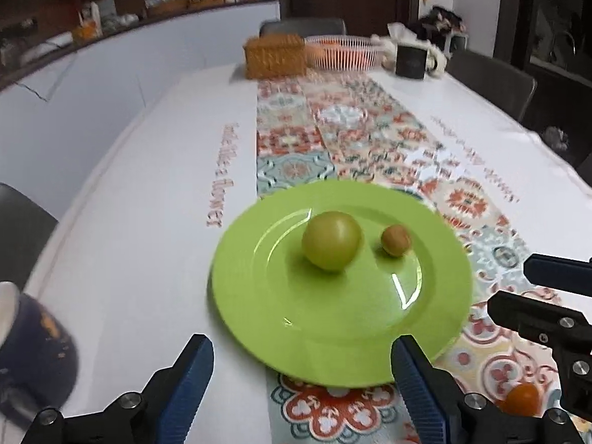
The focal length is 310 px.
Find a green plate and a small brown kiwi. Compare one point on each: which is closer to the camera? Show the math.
Green plate: at (306, 321), depth ≈ 23.0 cm
Small brown kiwi: at (395, 240), depth ≈ 25.7 cm
Comparison: 23.0 < 25.7
Closer: green plate
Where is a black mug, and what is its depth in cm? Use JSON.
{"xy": [409, 60], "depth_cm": 67.2}
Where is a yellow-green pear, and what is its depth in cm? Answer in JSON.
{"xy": [331, 240], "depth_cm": 22.9}
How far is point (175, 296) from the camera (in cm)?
25.6
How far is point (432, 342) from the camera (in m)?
0.20
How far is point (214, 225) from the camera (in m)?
0.32
